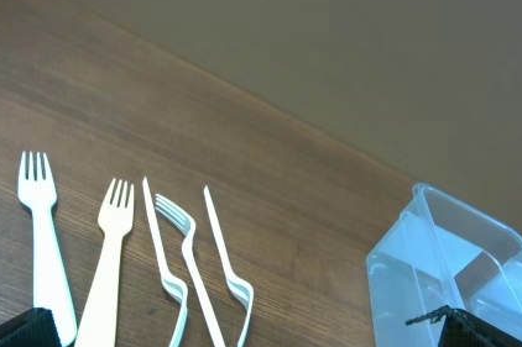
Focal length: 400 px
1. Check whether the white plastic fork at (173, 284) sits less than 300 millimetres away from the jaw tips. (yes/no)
yes
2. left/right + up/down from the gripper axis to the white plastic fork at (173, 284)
55 millimetres left / 118 millimetres down
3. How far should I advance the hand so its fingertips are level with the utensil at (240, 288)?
175 millimetres
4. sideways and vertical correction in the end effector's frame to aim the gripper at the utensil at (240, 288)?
8 millimetres left / 137 millimetres down
